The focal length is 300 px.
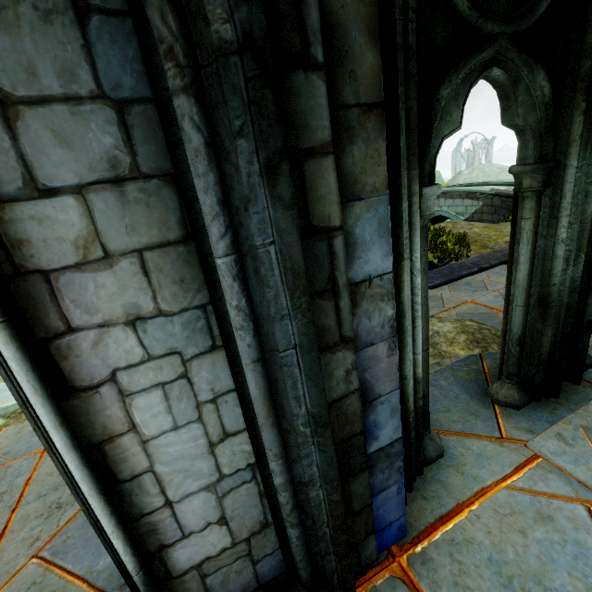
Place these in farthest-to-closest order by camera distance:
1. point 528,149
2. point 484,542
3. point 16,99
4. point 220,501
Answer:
point 528,149 → point 484,542 → point 220,501 → point 16,99

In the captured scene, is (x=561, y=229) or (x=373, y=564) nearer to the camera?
(x=373, y=564)

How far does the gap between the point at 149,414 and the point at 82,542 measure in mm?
2197

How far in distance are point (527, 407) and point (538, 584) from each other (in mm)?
1549

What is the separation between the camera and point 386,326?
1.45 m

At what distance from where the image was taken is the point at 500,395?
2914mm

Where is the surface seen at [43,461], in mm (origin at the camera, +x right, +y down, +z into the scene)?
(-2764, 1811, 3246)

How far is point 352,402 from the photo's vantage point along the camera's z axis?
4.73ft

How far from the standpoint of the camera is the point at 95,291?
98cm

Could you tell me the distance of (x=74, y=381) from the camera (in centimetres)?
103

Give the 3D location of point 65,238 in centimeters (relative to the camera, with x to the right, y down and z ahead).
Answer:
(-72, -18, 92)

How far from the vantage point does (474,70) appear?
69.4 inches

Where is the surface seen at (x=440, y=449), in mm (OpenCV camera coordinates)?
(1223, 1293, 2500)

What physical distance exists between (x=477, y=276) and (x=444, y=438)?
464cm

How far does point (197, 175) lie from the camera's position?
0.95 meters

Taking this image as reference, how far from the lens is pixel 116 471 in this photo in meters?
1.17

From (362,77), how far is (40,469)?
4461 mm

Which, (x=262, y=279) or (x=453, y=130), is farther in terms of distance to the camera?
(x=453, y=130)

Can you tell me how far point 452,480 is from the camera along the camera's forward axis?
2.33 m

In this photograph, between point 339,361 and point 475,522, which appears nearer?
point 339,361

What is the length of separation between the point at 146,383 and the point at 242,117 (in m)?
1.00

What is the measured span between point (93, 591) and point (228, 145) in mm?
2962

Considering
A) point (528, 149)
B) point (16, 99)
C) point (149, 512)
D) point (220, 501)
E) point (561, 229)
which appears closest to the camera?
point (16, 99)
